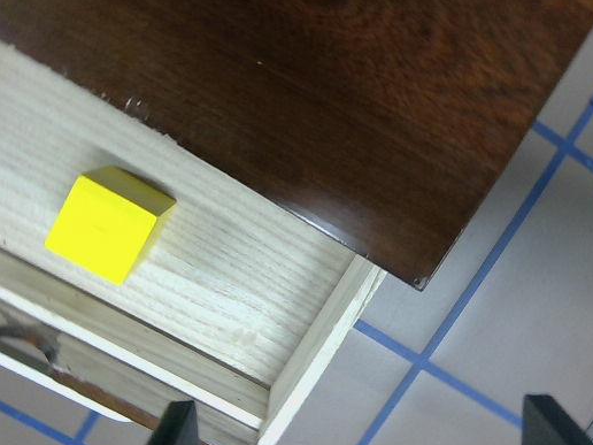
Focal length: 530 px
The spot at column 52, row 406 is more remote from the camera than the spot at column 185, row 240 by 11 cm.
The distance from the camera to the spot at column 540, row 308 is 50 cm.
In this photo, of the spot at column 553, row 392 and the spot at column 161, row 59, the more distant one is the spot at column 553, row 392.
Along the camera's viewing axis, the spot at column 169, row 178 is 39 cm out.
